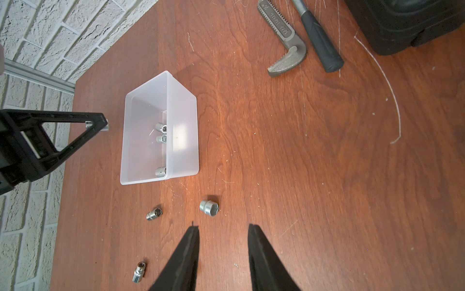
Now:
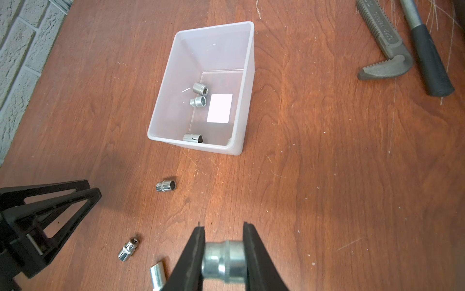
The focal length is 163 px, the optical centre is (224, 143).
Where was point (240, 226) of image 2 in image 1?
[210, 233]
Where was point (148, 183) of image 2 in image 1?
[144, 215]
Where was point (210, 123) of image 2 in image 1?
[174, 153]
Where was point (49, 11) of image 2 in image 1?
[62, 99]
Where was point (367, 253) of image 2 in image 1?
[304, 232]
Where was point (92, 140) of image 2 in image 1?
[105, 191]
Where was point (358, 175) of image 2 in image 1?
[285, 163]
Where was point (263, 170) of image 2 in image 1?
[217, 181]
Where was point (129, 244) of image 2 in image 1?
[138, 268]
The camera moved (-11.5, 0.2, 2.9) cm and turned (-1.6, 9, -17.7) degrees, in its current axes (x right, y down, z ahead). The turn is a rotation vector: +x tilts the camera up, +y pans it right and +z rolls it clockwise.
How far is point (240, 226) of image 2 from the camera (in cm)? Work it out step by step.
Same point in image 1: (210, 233)
Lens distortion: small, but non-square pixels can throw off triangulation
Depth by eye ≈ 20.4 cm
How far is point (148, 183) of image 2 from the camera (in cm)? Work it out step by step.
Same point in image 1: (144, 215)
Lens distortion: small
With the camera's turn undone = (144, 215) rotated by (1.6, -9, 17.7) degrees = (91, 183)
Parallax in x = 91 - 148 = -57 px
Pixels from centre = 91 - 224 = -133 px
Depth = (focal length * move right - pixels from centre * move ahead) / parallax = (163 * (-11.5) - (-133) * 2.9) / (-57) = (-1874.5 - (-385.7)) / (-57) = -1488.8 / (-57) = 26.1 cm
